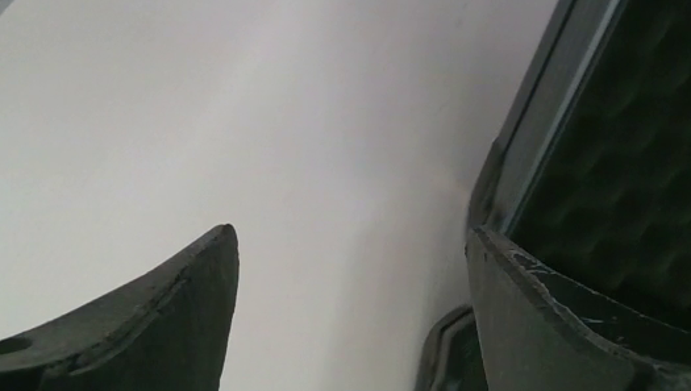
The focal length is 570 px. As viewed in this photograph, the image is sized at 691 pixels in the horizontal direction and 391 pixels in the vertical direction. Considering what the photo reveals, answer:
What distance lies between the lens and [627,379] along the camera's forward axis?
6.1 cm

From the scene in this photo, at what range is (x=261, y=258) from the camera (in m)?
0.261

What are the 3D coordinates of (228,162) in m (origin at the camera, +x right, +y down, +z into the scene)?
(-0.054, -0.015, 0.264)

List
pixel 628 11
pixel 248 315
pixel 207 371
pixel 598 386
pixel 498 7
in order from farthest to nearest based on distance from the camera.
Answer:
pixel 498 7
pixel 248 315
pixel 628 11
pixel 207 371
pixel 598 386

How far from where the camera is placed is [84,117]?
25.9cm

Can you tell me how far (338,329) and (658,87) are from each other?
16.4 centimetres

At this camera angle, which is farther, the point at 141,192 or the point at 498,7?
the point at 498,7

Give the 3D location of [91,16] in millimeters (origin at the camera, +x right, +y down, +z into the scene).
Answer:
(-119, -84, 263)

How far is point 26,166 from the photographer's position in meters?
0.254

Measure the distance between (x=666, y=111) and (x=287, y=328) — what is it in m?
0.177

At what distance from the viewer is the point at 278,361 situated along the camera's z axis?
258 millimetres

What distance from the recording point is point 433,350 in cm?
23.5

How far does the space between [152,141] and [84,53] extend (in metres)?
0.052

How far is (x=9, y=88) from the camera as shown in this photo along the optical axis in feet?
0.842

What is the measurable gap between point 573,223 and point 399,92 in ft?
0.344

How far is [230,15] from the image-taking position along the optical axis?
0.270 metres

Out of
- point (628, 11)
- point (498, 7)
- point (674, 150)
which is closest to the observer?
point (628, 11)

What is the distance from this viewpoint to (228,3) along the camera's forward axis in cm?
27.1

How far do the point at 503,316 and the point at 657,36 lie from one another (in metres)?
0.121

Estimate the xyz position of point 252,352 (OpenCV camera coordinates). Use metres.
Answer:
(-0.042, 0.070, 0.257)

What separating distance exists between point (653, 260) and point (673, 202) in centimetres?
2.6

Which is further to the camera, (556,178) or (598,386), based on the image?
(556,178)

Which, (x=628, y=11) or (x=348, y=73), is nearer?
(x=628, y=11)
